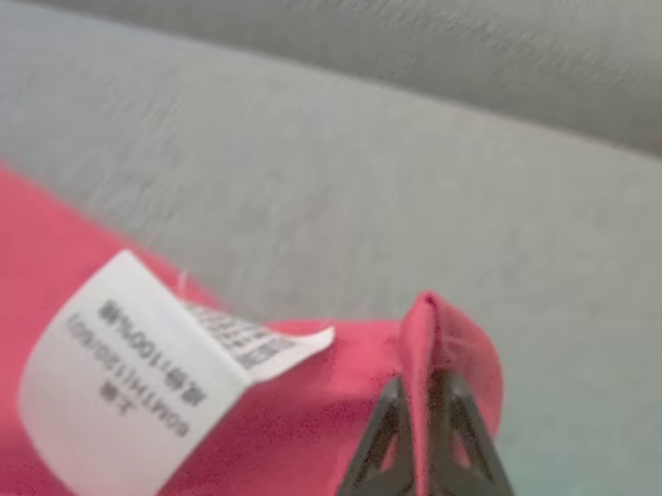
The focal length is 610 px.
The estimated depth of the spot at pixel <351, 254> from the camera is 16 centimeters.
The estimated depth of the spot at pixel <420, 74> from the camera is 35 centimeters.
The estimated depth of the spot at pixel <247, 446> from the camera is 11 centimeters.
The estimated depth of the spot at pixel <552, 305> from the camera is 16 centimeters.
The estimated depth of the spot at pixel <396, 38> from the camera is 35 centimeters.
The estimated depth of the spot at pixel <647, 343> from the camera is 16 centimeters.
